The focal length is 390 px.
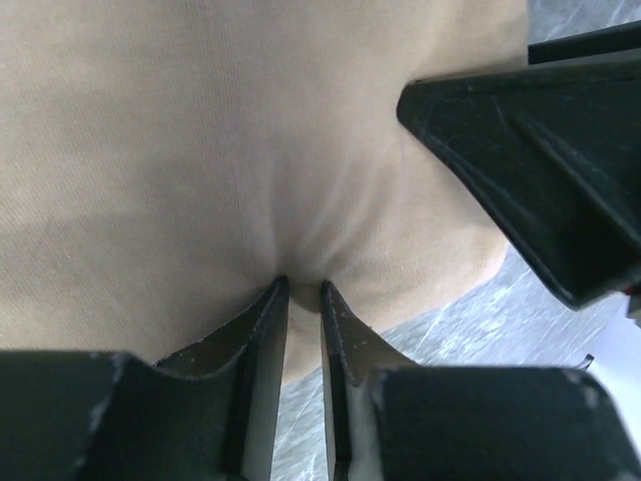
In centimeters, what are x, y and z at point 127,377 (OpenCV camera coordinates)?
(-1.7, 1.2, 3.4)

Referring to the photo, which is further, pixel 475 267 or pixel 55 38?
pixel 475 267

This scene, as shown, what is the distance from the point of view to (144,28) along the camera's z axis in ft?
0.281

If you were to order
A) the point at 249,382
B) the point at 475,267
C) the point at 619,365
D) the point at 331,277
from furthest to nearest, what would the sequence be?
the point at 619,365
the point at 475,267
the point at 331,277
the point at 249,382

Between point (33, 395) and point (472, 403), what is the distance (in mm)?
36

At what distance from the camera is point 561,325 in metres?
0.428

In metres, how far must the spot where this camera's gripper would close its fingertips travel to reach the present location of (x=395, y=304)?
0.050

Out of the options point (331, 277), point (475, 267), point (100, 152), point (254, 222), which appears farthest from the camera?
point (475, 267)

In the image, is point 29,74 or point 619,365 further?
point 619,365

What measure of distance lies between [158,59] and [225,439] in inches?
3.23

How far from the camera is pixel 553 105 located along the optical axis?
0.096 m

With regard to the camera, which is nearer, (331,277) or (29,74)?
(29,74)

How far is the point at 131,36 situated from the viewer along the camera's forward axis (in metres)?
0.085

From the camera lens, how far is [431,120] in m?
0.120

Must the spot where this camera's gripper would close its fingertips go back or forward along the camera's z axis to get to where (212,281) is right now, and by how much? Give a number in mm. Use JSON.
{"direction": "back", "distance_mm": 22}

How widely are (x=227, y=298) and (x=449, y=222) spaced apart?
0.097 meters

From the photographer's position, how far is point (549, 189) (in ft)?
0.338

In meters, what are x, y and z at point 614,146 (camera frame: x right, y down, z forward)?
(0.069, -0.023, 0.091)

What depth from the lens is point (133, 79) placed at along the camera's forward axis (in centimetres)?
9.0

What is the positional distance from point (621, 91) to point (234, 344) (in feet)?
0.333

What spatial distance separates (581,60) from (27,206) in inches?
5.40

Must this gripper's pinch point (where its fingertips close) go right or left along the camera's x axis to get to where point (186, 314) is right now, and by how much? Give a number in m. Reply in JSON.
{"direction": "left", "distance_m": 0.037}

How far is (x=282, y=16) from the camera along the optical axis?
98 millimetres

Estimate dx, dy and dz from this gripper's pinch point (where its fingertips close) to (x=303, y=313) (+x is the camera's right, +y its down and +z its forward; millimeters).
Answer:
(0, 11, 10)

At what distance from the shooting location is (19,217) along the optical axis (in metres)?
0.093

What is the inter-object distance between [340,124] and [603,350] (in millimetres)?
698

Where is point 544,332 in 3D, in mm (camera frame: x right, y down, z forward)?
(235, 93, 406)
